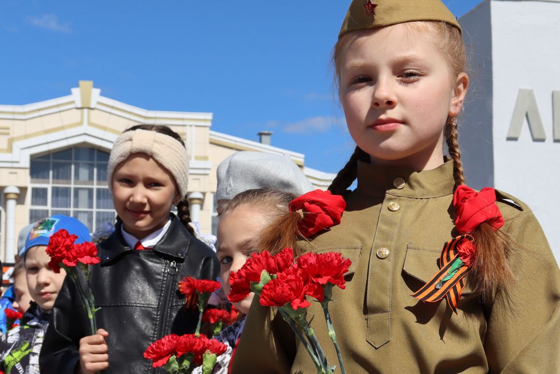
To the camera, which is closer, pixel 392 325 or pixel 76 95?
pixel 392 325

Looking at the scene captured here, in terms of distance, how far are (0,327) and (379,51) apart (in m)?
3.62

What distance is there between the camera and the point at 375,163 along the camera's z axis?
1.63m

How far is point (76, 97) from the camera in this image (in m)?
27.1

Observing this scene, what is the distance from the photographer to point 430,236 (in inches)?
58.8

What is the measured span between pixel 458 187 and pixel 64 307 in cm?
140

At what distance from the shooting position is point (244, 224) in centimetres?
218

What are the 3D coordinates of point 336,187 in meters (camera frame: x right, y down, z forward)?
(0.11, 0.00, 1.74)

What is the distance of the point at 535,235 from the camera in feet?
4.87

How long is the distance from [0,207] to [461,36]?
1040 inches

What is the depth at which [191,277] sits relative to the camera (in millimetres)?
2396

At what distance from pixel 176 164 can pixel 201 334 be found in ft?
1.95

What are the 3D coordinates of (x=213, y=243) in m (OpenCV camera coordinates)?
(-0.24, 0.21, 3.10)

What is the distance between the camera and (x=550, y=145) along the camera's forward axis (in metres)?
6.45

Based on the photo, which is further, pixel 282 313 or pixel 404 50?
pixel 404 50

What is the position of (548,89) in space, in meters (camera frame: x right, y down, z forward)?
(1.97, -0.72, 6.54)

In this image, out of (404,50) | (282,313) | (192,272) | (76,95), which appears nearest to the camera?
(282,313)

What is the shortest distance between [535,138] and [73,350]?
477 centimetres

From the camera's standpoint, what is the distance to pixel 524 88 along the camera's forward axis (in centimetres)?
650

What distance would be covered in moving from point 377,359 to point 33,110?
26.6 meters

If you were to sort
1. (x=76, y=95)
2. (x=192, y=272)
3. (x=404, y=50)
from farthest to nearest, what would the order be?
1. (x=76, y=95)
2. (x=192, y=272)
3. (x=404, y=50)

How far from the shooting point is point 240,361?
5.09 feet
